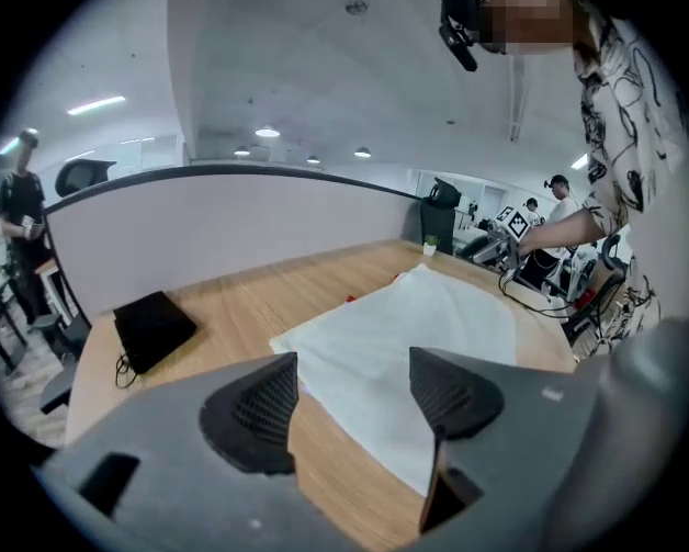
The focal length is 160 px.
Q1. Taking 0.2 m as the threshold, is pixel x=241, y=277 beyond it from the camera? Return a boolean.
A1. True

